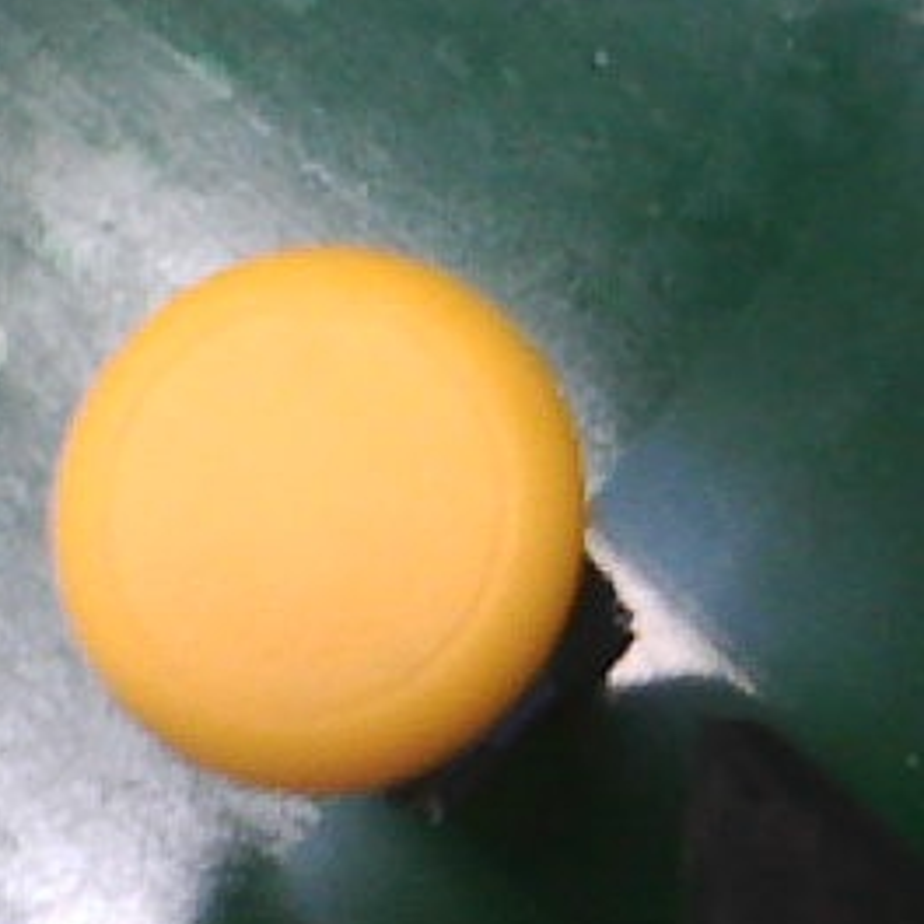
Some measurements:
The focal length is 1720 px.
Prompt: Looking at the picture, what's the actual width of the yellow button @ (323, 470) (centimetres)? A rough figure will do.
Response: Best guess: 4 centimetres.

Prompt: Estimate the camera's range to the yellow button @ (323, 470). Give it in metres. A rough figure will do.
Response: 0.13 metres or so.

